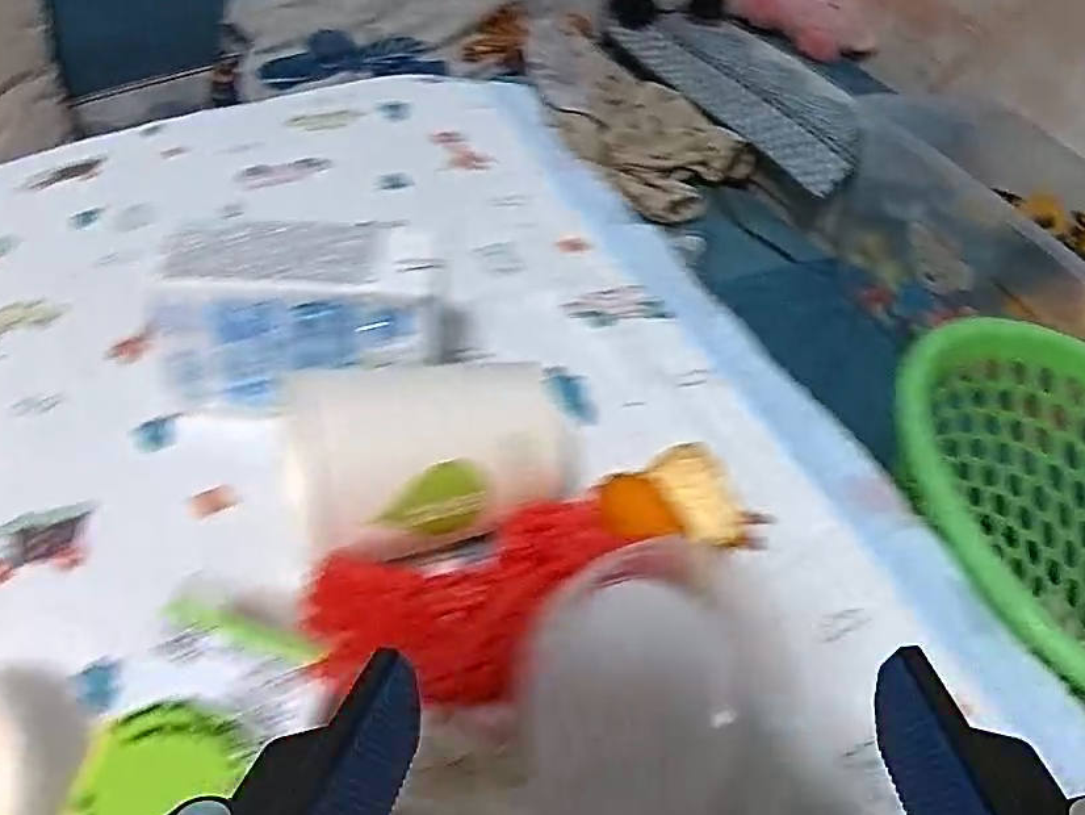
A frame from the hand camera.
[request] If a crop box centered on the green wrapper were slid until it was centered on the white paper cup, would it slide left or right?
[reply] right
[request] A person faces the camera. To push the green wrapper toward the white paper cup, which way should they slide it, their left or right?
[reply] left
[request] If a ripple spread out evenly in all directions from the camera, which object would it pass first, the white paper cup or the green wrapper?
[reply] the green wrapper
